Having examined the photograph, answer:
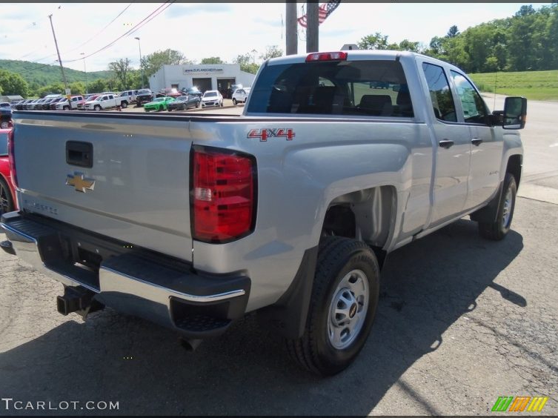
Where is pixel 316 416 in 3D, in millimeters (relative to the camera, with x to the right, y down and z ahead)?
(211, 1184, 2594)

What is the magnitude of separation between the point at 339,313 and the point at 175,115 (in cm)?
159

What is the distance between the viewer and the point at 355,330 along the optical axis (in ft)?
10.3

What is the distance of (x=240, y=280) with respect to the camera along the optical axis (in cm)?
221

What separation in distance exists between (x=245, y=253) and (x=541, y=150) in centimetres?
1569

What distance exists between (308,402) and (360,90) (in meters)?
2.69

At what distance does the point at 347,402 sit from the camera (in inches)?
108

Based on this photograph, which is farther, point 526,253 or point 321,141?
point 526,253

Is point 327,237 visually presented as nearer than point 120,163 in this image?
No

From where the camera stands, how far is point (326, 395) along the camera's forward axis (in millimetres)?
2794

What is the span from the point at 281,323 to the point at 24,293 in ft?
9.50

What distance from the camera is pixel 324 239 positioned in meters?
2.96

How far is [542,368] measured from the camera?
3134 millimetres

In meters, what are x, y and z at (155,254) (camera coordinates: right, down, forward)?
(-0.67, 0.25, 2.45)

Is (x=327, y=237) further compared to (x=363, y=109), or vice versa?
(x=363, y=109)

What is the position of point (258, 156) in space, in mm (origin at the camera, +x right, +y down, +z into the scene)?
(-97, -254, 2206)

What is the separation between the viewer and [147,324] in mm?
3607

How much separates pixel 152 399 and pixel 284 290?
42.4 inches

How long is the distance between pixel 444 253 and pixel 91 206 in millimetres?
4176

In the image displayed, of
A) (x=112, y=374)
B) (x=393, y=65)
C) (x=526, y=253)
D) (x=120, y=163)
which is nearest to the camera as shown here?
(x=120, y=163)

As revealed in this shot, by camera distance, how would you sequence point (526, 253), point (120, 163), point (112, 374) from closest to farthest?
point (120, 163) < point (112, 374) < point (526, 253)

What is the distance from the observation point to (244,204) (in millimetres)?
2187

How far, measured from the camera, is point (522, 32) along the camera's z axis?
77.8 meters
